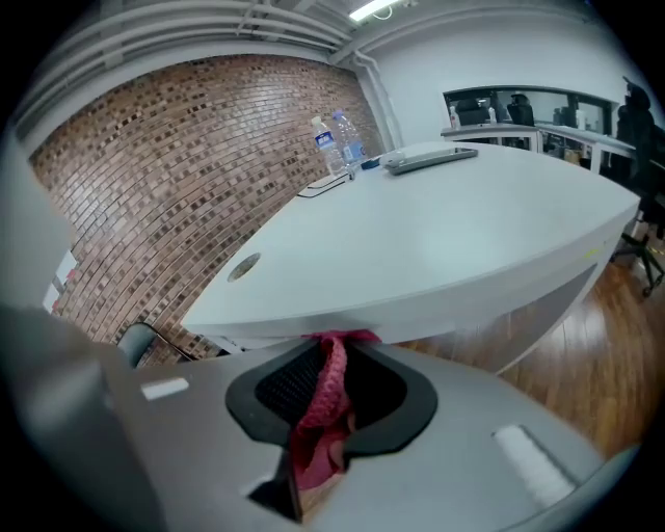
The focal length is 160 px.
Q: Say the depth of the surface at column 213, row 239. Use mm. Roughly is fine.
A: 1008mm
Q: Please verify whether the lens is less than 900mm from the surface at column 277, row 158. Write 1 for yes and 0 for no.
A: 0
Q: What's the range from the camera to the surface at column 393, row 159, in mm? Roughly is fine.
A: 312mm
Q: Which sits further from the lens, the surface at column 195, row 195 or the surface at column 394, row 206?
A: the surface at column 195, row 195
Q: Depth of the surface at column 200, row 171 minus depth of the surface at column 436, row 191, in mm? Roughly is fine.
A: 706mm
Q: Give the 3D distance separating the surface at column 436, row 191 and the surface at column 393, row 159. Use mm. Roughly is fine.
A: 235mm
